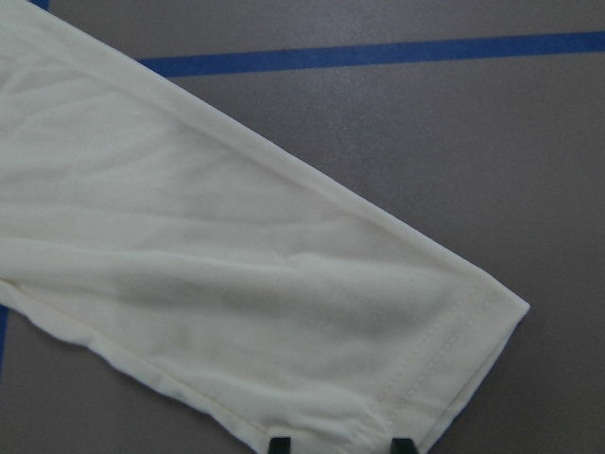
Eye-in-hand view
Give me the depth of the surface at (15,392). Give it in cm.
It's about 16.8 cm away.
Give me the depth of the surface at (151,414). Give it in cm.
It's about 16.4 cm away.
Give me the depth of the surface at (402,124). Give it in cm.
It's about 18.6 cm away.
